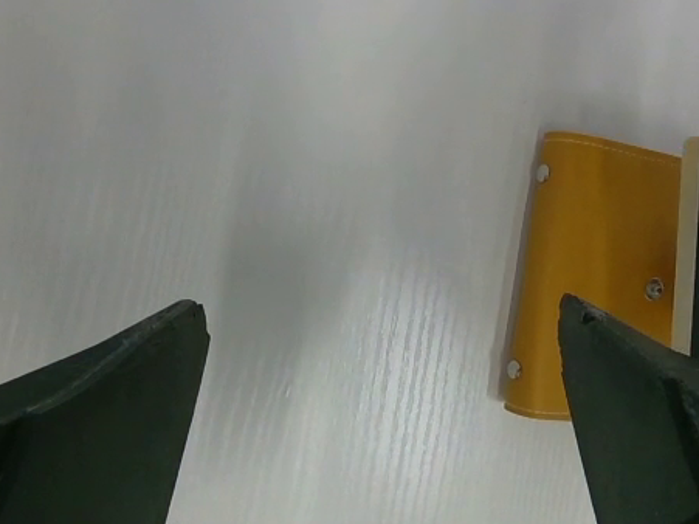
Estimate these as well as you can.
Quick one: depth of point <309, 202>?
The depth is 0.205 metres.
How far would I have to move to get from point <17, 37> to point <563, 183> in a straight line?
Estimated: 0.183 metres.
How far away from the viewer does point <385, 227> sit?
0.213 metres, roughly.
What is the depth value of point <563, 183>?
The camera is 0.214 metres from point <563, 183>.
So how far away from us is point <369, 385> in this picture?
0.216 metres.
